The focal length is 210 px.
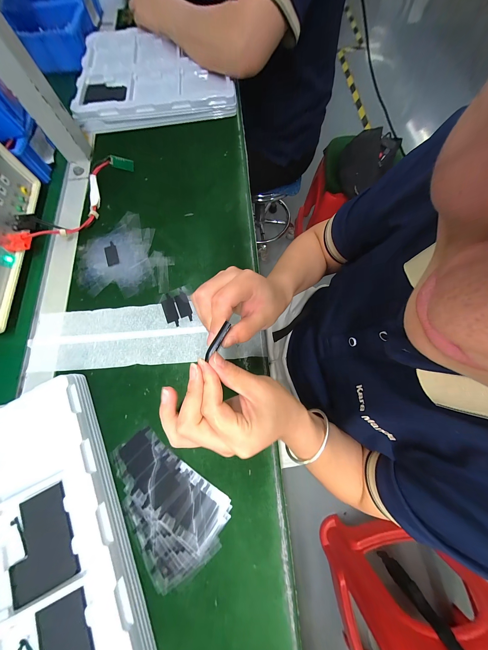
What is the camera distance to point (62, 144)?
0.38 m

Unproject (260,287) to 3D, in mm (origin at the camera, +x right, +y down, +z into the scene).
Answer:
(16, -35, 201)

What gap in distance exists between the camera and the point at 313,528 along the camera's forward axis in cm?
98.4

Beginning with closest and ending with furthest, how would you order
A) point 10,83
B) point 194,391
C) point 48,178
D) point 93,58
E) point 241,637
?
1. point 194,391
2. point 241,637
3. point 10,83
4. point 48,178
5. point 93,58

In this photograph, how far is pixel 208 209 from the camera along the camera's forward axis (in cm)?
36.0

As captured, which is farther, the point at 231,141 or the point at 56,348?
the point at 231,141

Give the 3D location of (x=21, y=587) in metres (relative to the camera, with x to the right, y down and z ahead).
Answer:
(-0.228, 0.269, 0.219)

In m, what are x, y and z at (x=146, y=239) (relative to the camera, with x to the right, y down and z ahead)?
(-0.161, -0.141, 0.354)

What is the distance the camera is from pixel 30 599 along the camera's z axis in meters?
0.21

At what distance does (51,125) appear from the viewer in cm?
34.8

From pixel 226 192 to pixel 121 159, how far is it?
19.9 centimetres

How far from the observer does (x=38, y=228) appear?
34.4 centimetres

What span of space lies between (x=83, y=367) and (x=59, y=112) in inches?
16.09

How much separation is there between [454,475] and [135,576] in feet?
1.05

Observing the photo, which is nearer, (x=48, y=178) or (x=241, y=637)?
(x=241, y=637)

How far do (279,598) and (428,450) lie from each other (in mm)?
214

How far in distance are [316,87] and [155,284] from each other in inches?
26.27

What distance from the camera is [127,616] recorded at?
0.21 metres

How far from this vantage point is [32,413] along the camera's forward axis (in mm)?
264

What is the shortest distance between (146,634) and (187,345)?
289 millimetres

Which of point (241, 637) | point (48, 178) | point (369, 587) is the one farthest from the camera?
point (369, 587)

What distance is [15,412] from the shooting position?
10.51 inches

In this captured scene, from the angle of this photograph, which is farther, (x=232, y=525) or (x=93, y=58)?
(x=93, y=58)
